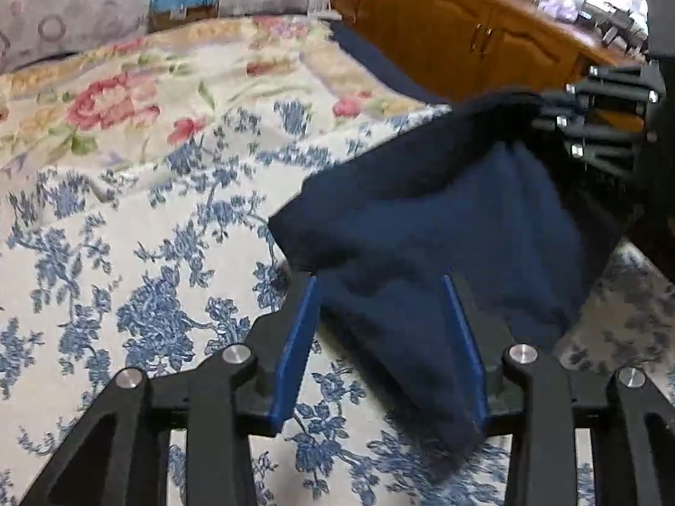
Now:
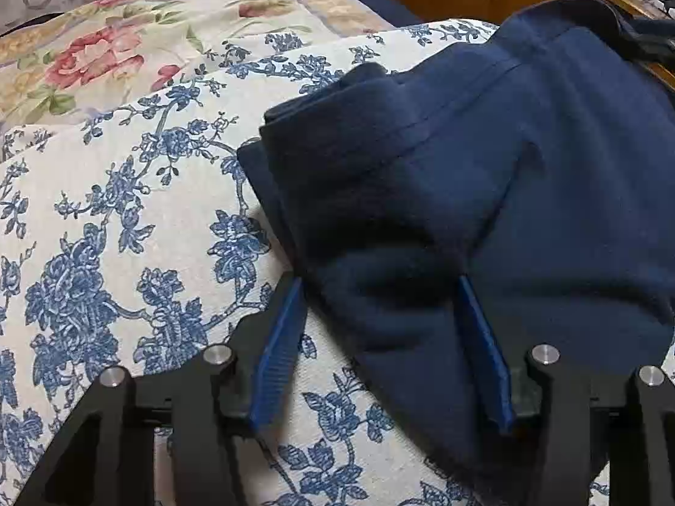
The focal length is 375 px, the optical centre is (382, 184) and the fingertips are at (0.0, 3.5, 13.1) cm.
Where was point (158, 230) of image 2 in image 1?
[217, 273]
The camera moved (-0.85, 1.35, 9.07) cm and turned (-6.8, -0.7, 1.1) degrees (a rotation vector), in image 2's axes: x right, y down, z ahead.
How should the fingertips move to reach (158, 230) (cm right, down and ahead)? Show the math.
Same point in image 1: (217, 273)
Lens distortion: too large to triangulate
Depth by eye ~ 13.7 cm
Right of the camera ~ -9.5 cm
Down from the camera ~ 1.9 cm
From the fingertips = (right, down, depth) - fingertips = (-9.5, 1.9, 13.7) - (0.0, 3.5, 13.1) = (-9.5, -1.6, 0.6) cm
Between the fingers? no
